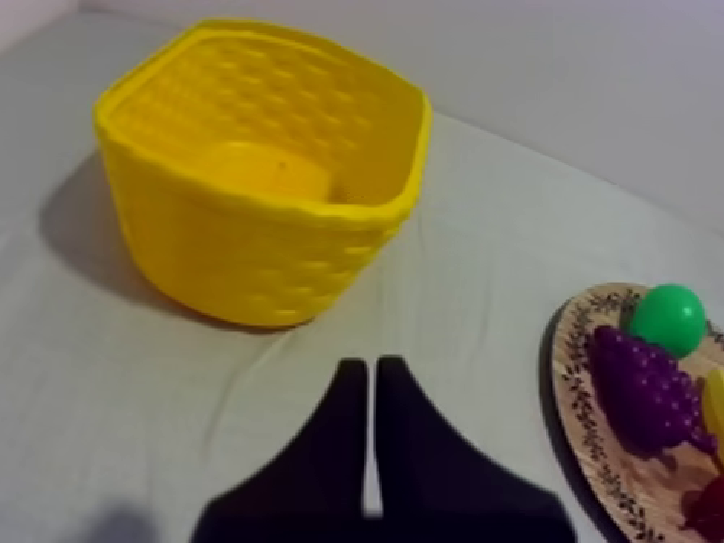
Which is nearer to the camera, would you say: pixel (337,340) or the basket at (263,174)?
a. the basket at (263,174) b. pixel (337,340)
b. pixel (337,340)
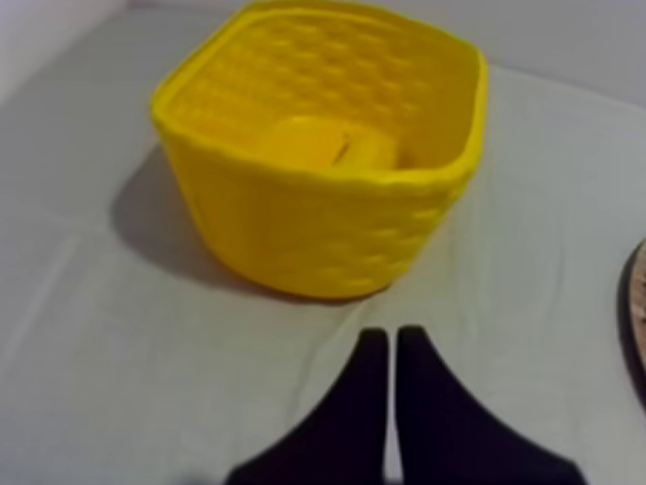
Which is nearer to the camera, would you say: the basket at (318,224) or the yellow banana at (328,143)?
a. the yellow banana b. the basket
b. the basket
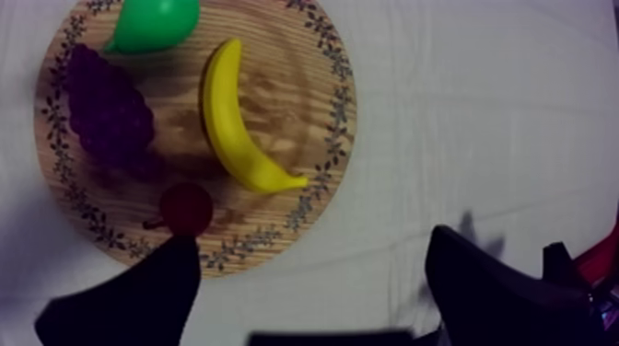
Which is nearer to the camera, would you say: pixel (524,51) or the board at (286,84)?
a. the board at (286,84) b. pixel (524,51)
a. the board at (286,84)
